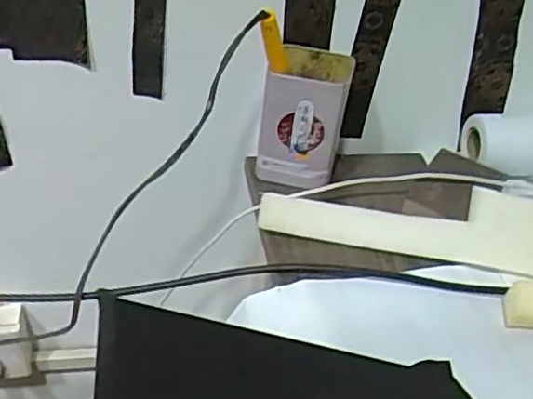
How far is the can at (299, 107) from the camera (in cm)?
59.6
